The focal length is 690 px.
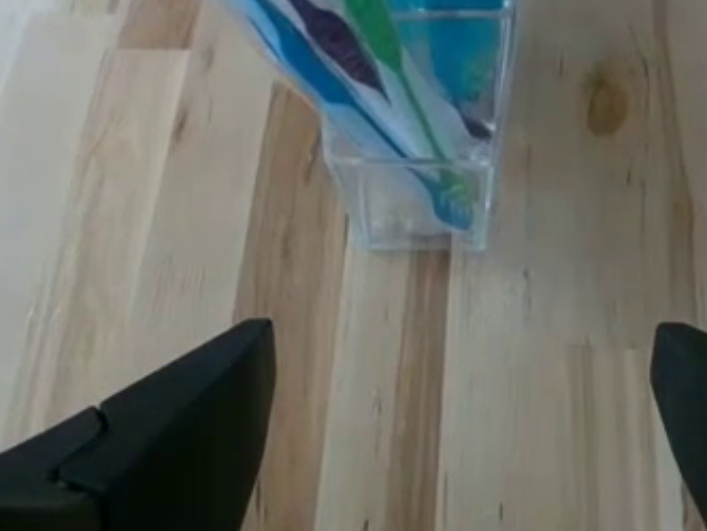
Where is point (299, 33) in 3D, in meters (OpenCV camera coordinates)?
(-0.016, -0.068, 0.203)

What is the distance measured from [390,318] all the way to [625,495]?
11.1 centimetres

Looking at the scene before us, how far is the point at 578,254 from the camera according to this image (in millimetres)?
281

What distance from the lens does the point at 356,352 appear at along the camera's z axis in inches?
11.07

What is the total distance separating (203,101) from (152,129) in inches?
1.07

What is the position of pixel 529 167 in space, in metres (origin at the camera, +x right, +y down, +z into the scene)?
(0.077, -0.043, 0.297)

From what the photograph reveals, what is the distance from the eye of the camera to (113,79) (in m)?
0.346

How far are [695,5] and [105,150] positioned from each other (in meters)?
0.288

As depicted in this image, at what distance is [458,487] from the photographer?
0.846 ft

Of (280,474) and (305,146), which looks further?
(305,146)

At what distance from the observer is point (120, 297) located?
1.001ft

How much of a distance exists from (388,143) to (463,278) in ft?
0.252

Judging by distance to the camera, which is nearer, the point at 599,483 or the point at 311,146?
the point at 599,483

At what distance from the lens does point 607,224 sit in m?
0.283

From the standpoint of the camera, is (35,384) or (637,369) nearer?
(637,369)

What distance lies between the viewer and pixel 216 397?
0.083 meters

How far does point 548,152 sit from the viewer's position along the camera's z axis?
298 millimetres
